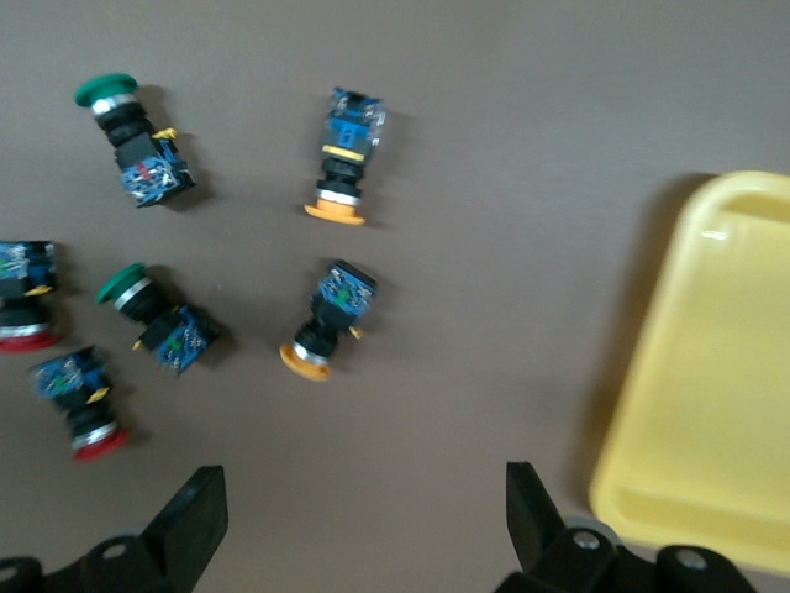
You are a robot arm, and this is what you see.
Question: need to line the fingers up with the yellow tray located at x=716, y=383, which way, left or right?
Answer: right

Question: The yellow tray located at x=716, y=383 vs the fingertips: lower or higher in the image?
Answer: higher

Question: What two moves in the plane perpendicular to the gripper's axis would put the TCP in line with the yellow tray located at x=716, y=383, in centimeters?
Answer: 24.3 right; 2.3 down

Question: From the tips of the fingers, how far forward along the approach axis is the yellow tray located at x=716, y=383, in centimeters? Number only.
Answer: 17.6

